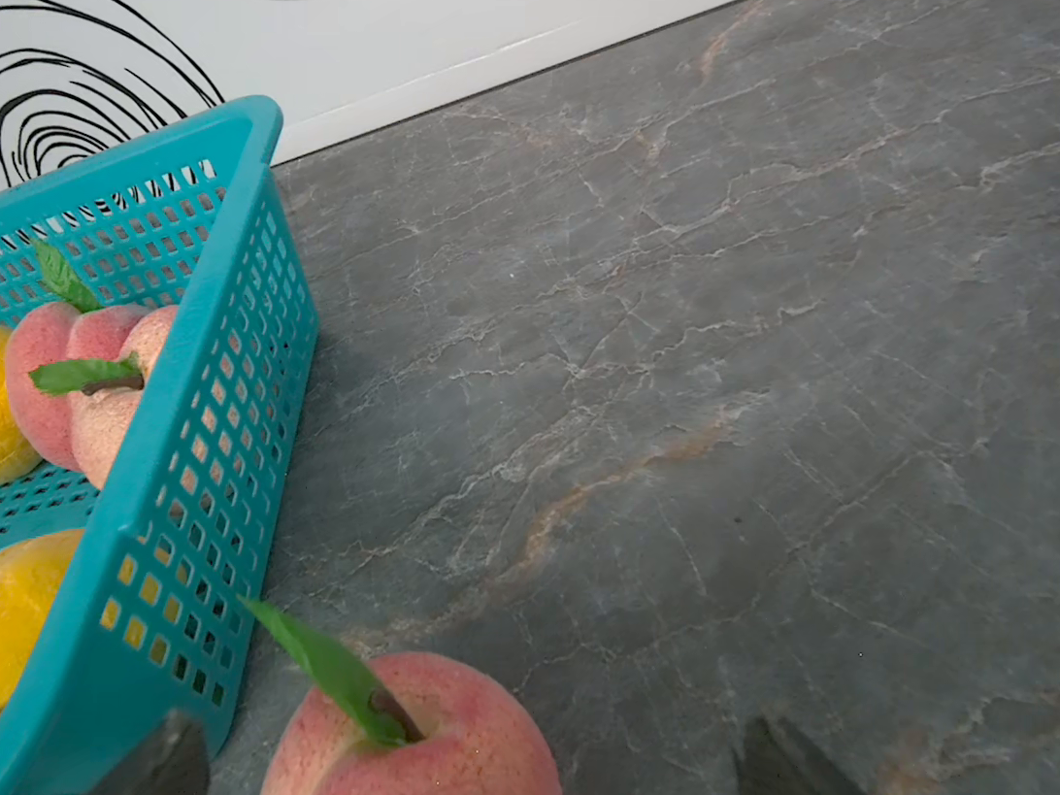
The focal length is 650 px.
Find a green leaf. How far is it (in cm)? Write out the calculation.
Position in the image: (63, 281)
Endpoints: (32, 243), (88, 311)
Size in the image = √((88 - 32)² + (311 - 243)²) = 88 px
Actual size ≈ 4.1 cm
Distance = focal length × actual size / size in the image = 650 × 4.1 / 88 = 30.3 cm
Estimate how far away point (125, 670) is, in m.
0.17
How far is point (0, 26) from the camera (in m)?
0.48
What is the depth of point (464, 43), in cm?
46.5
